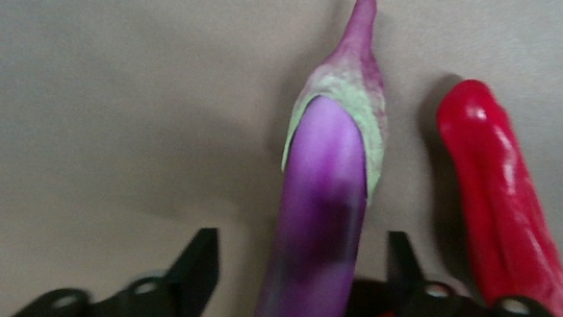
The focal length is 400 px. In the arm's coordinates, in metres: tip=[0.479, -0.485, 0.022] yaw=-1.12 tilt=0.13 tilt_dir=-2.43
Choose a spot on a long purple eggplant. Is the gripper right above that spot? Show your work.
Long purple eggplant: pixel (337, 132)
Where the gripper would land: (302, 263)
Gap right in the image ≈ 0.014 m
Gap up in the image ≈ 0.057 m
Image right, in the arm's axes = (cos(yaw), sin(yaw)) = (cos(-1.12), sin(-1.12)) = (0.436, -0.900)
Image up, in the arm's axes = (-sin(yaw), cos(yaw)) = (0.900, 0.436)
Move = gap right × image right + gap up × image up = 0.014 × (0.436, -0.900) + 0.057 × (0.900, 0.436) = (0.057, 0.012) m
Target = tip + move = (0.479, -0.485) + (0.057, 0.012) = (0.536, -0.473) m
Length of the move = √(0.057² + 0.012²) = 0.058 m
Lined up (within 0.02 m)? 0.058 ≥ 0.02, so no
